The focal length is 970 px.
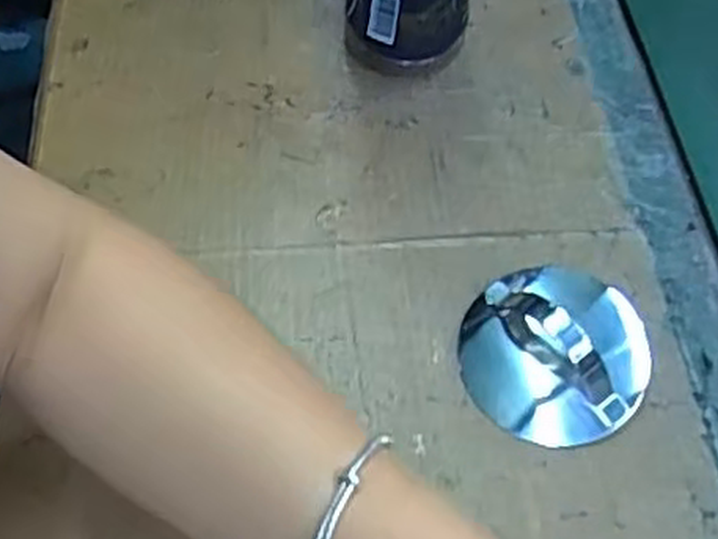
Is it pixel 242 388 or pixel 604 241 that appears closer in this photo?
pixel 242 388

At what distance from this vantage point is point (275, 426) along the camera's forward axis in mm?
324

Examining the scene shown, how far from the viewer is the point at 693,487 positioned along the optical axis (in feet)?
1.417

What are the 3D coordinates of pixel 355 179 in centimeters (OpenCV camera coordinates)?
(-0.2, -4.8, 51.3)

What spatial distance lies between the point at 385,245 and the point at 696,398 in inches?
6.33

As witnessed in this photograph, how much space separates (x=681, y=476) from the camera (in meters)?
0.434

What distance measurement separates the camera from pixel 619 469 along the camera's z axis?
434 mm

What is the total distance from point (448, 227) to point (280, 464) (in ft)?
0.668

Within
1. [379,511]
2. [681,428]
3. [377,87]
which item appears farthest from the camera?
[377,87]

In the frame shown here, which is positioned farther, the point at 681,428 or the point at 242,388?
the point at 681,428

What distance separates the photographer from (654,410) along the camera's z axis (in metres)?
0.450

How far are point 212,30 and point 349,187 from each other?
0.462 ft

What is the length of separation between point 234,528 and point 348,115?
0.268m

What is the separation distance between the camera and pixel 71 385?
330 mm

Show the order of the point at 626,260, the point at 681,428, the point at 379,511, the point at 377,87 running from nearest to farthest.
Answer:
the point at 379,511 → the point at 681,428 → the point at 626,260 → the point at 377,87

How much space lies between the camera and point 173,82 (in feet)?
1.782

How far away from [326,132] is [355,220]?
6.0cm

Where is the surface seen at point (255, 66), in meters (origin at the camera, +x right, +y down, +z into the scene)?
(-0.060, -0.117, 0.550)

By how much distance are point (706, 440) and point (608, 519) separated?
2.37 inches

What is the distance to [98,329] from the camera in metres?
0.323

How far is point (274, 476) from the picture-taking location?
1.068 feet

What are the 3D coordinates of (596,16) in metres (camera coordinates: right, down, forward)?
(0.146, -0.156, 0.588)

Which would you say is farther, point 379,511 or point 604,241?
point 604,241
